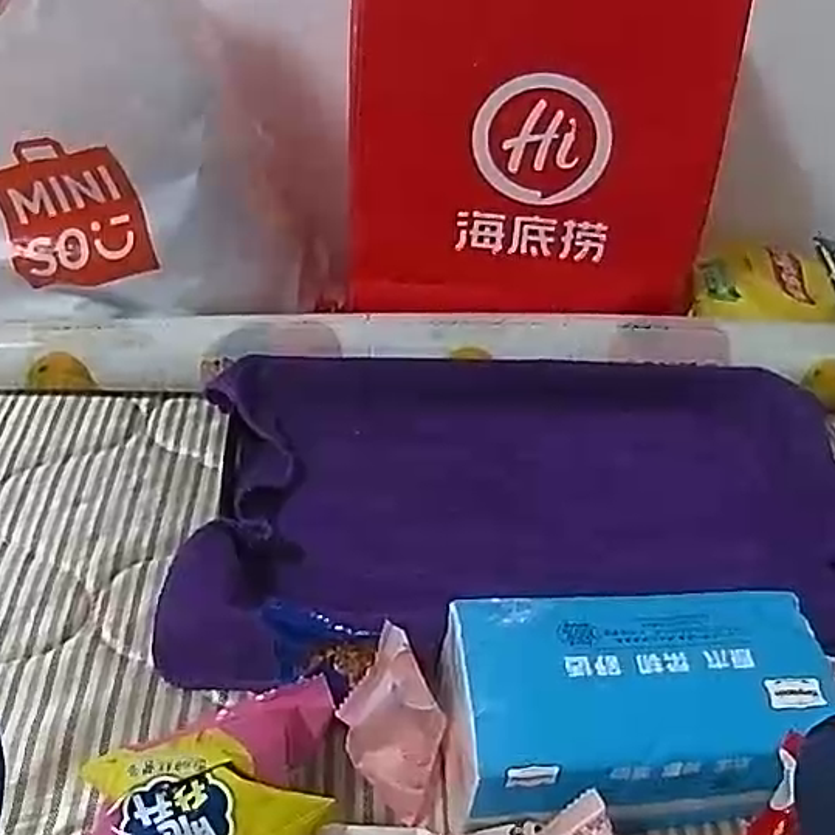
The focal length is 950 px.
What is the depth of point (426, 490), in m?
0.516
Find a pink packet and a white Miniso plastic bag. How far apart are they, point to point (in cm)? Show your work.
Pink packet: pixel (391, 714), depth ≈ 34.2 cm
White Miniso plastic bag: pixel (64, 161), depth ≈ 50.3 cm
Gap across the image ≈ 32.1 cm
Depth gap = 50.3 − 34.2 = 16.1 cm
Distance = √(gap across the image² + depth gap²) = √(32.1² + 16.1²) = 35.9 cm
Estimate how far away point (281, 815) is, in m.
0.307
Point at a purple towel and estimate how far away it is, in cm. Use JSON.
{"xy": [381, 490], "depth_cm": 51.3}
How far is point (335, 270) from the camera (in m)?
0.687
